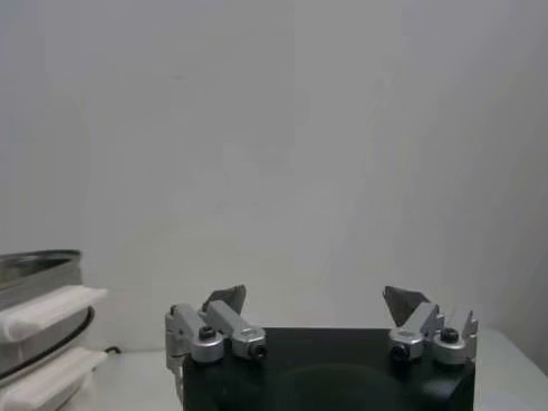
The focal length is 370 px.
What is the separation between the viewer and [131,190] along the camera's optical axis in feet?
2.144

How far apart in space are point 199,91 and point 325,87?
20.9 cm

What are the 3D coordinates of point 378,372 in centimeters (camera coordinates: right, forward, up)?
(4.0, 13.5, -6.3)

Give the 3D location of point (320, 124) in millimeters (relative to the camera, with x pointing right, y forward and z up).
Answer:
(76, 583, 129)

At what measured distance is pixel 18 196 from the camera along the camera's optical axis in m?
0.693

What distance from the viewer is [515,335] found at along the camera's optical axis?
1.836ft

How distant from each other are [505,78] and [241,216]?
0.464 meters

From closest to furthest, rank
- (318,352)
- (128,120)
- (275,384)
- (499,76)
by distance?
1. (275,384)
2. (318,352)
3. (499,76)
4. (128,120)

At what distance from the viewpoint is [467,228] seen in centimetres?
55.7

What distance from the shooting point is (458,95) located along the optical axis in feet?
1.773

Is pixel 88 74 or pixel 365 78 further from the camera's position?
pixel 88 74

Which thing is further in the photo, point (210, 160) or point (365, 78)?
point (210, 160)

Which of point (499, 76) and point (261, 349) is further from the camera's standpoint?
point (499, 76)

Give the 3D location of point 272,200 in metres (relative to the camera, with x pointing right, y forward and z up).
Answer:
(-0.001, 0.610, 0.008)

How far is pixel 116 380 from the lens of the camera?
58.1cm

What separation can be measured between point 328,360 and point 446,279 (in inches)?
19.82

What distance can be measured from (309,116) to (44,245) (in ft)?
1.758

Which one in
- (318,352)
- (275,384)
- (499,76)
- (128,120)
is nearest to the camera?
(275,384)

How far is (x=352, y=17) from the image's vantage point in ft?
1.828

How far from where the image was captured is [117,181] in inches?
25.84

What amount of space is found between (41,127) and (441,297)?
745mm

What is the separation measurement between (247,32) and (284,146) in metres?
0.191

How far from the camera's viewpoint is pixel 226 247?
63.2 cm
